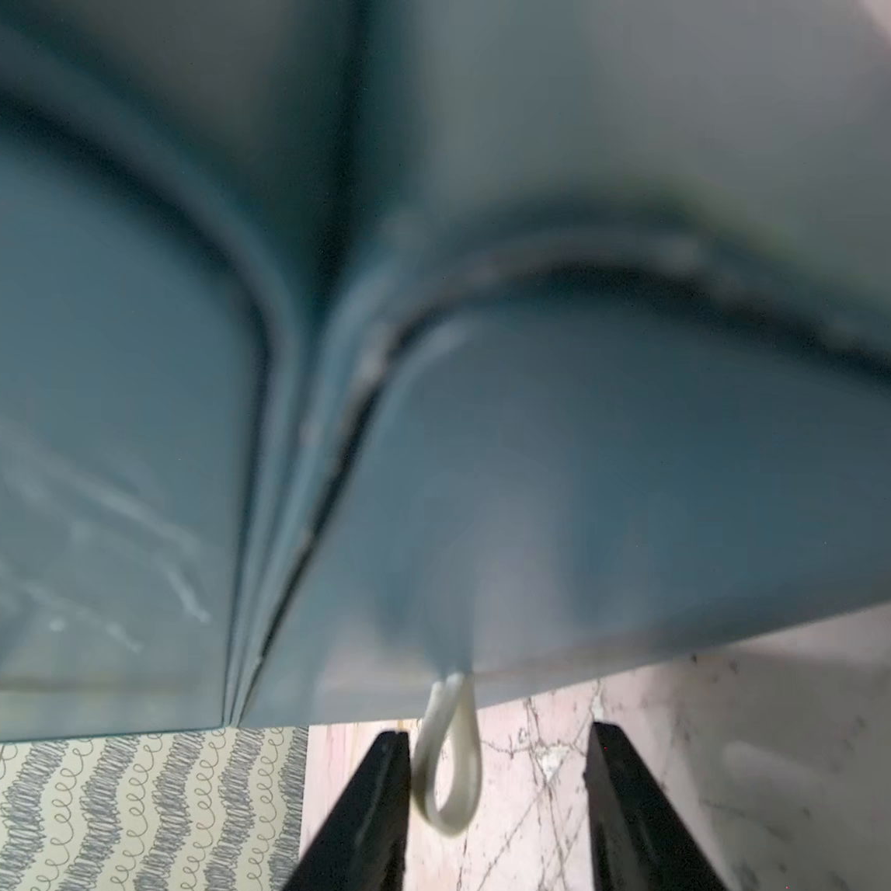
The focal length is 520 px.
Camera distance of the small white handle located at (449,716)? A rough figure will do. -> 0.10 meters
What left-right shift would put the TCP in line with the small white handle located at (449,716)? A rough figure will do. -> Left 0.01 meters
